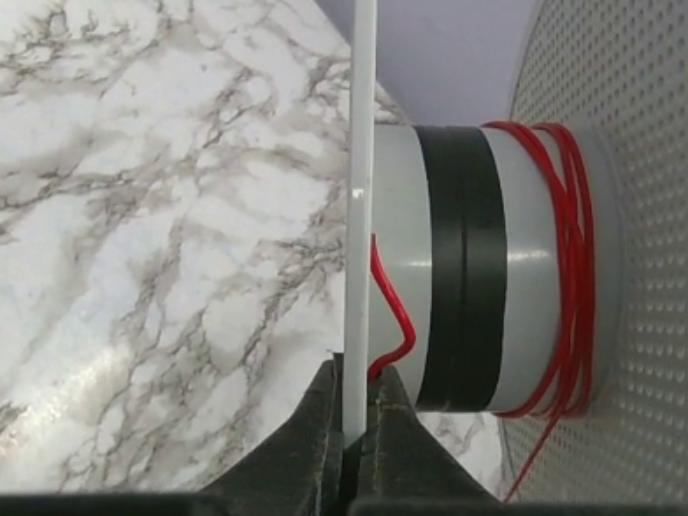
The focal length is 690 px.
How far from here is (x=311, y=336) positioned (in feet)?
2.00

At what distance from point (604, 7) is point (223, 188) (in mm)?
486

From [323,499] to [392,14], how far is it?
84.0 centimetres

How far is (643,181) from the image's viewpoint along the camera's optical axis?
0.15 meters

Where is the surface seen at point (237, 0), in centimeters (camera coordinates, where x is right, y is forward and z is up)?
(-11.2, 75.3, 27.3)

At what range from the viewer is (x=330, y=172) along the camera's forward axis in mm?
720

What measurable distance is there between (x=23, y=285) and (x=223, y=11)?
0.38 meters

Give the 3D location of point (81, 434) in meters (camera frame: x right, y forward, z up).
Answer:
(-0.173, 0.461, -0.117)

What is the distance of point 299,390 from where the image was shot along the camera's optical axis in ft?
1.90

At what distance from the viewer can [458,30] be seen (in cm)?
81.5

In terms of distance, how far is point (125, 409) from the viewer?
485 millimetres

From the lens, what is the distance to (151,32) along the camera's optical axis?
660mm

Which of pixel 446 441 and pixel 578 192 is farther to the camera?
pixel 446 441

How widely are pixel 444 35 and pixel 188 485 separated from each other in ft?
1.94

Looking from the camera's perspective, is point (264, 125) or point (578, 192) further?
point (264, 125)

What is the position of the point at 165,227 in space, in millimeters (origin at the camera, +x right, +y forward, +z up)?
(-144, 573, 24)

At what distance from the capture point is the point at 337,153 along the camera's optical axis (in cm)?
74.1

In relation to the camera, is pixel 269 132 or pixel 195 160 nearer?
pixel 195 160

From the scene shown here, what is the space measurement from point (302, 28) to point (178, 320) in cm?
41.1

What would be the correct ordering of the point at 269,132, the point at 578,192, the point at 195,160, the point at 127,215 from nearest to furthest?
the point at 578,192, the point at 127,215, the point at 195,160, the point at 269,132

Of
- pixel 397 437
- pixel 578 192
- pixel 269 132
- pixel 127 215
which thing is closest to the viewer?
pixel 397 437

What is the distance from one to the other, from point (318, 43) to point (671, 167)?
0.71 meters

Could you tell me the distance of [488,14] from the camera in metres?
0.79
